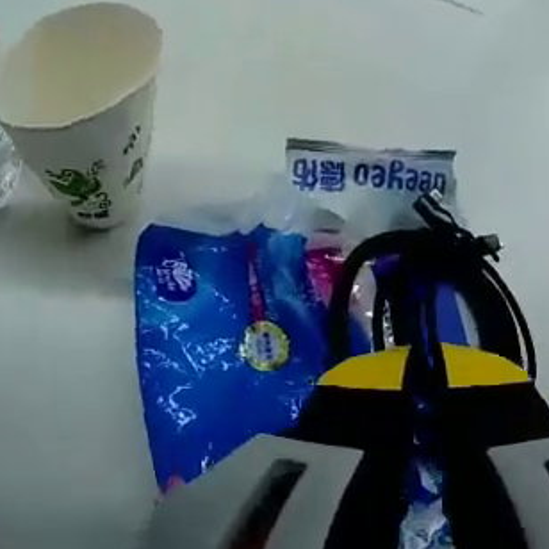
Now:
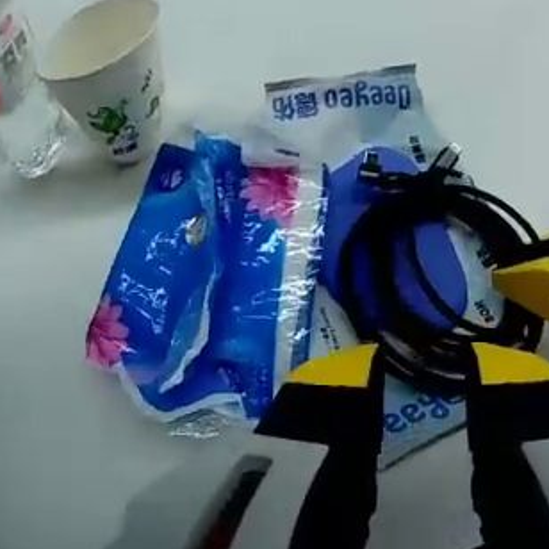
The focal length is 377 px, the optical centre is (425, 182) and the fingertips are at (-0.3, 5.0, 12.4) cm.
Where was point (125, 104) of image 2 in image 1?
[99, 168]
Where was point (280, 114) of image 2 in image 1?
[300, 181]
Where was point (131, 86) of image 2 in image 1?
[109, 146]
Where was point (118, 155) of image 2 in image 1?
[84, 219]
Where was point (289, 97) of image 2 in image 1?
[314, 161]
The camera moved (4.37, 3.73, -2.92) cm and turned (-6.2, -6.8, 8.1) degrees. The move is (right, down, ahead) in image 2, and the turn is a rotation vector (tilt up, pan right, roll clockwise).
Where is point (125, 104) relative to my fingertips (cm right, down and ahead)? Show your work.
Match in image 1: (99, 168)
Lens distortion: too large to triangulate
Depth ~ 13.8 cm
Right of the camera ~ -14.6 cm
Down from the camera ~ -3.8 cm
From the fingertips = (right, down, depth) - fingertips = (-14.6, -3.8, 13.8) - (-0.3, 5.0, 12.4) = (-14.3, -8.8, 1.4) cm
Would closing now pinch that exact spot? no
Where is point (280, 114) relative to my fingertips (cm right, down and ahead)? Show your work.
Match in image 1: (300, 181)
Lens distortion: too large to triangulate
Depth ~ 21.1 cm
Right of the camera ~ -8.6 cm
Down from the camera ~ -4.0 cm
From the fingertips = (right, down, depth) - fingertips = (-8.6, -4.0, 21.1) - (-0.3, 5.0, 12.4) = (-8.3, -9.0, 8.7) cm
Would closing now pinch that exact spot? no
